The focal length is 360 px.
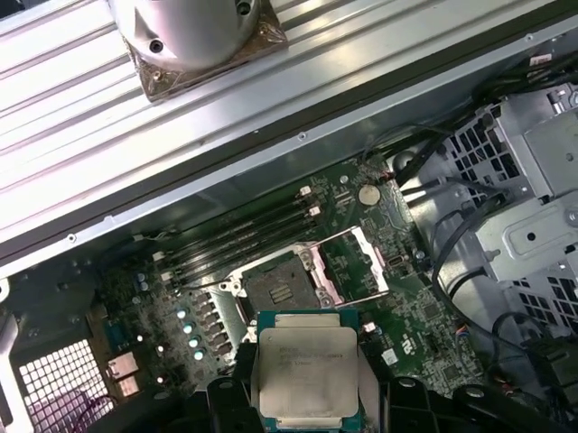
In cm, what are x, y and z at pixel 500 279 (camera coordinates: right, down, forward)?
(15.3, 4.2, 25.4)

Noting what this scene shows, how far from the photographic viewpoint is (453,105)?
0.327 m

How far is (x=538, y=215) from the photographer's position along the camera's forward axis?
0.256 metres

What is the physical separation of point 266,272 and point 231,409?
0.237 metres

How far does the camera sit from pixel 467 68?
19.7cm

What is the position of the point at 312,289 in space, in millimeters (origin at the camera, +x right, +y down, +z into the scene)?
(24, 63, 332)

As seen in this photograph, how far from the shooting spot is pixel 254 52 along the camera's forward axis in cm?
36.8

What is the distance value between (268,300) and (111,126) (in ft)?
0.810

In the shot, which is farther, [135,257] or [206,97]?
[206,97]

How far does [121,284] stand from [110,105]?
19.0 cm

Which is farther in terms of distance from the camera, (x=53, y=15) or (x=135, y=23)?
(x=53, y=15)

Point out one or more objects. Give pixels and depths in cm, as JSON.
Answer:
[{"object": "cpu cover", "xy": [348, 262], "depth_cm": 33.8}]

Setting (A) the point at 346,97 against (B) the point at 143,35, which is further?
(B) the point at 143,35

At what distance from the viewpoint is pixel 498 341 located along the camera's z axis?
0.311 m

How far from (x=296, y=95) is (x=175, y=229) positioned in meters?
0.185

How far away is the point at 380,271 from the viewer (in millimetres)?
333

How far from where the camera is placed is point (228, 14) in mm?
326

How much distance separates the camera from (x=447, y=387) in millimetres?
327
